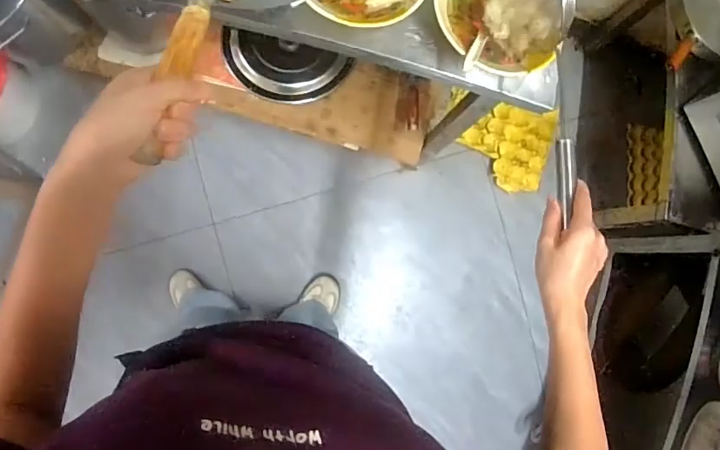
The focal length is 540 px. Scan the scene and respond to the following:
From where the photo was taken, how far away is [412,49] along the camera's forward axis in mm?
681

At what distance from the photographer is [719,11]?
0.981m

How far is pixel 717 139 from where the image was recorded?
2.965ft

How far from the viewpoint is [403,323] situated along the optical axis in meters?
1.431

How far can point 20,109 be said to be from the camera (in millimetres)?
1244

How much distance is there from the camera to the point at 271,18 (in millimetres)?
648

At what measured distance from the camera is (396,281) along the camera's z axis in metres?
1.442

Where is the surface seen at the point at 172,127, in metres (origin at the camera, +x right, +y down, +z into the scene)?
(-0.125, -0.065, 0.339)

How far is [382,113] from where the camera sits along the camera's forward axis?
119.1 cm

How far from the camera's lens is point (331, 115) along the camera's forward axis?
116.3cm
